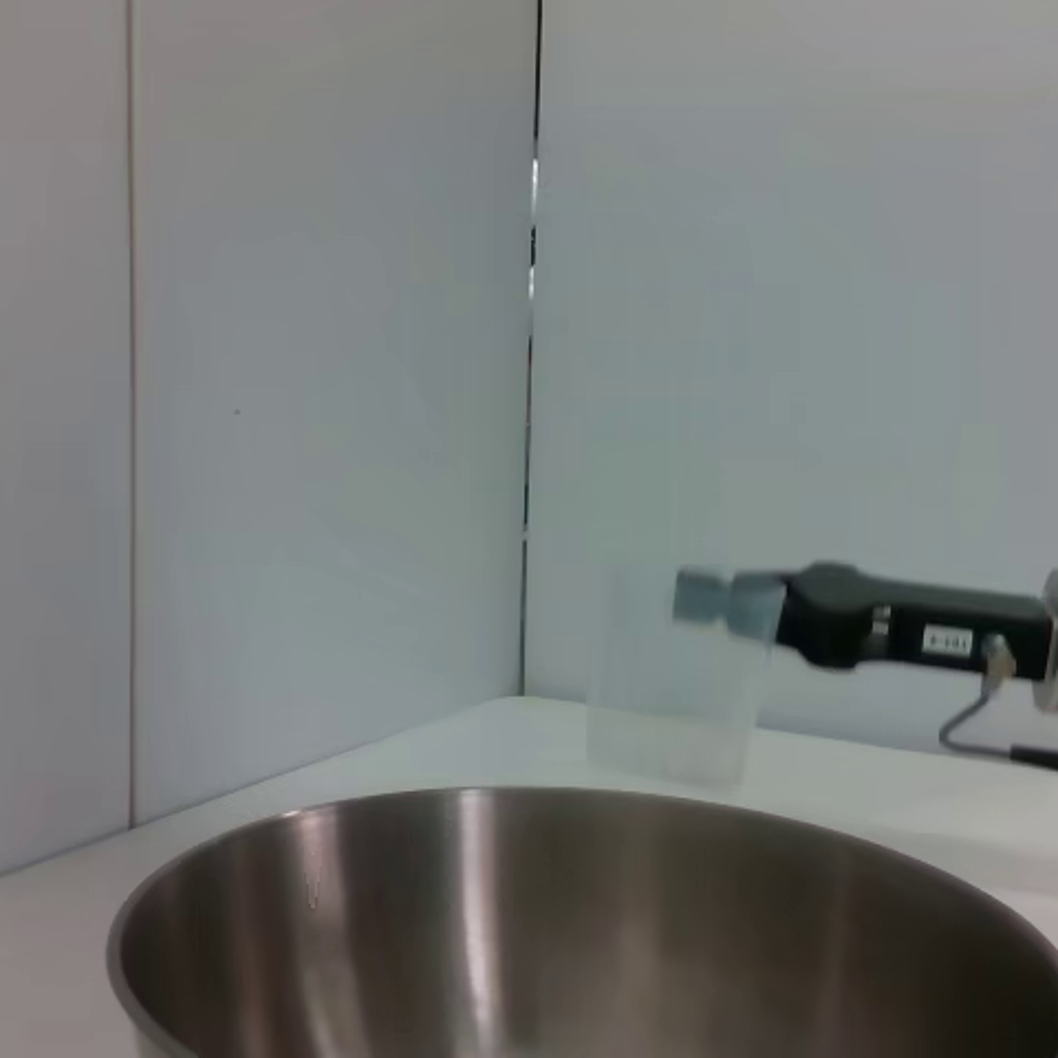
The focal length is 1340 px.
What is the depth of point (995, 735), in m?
0.83
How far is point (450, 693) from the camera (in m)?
0.91
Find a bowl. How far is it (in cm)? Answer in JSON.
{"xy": [591, 913], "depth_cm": 40.9}
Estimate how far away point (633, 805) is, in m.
0.42
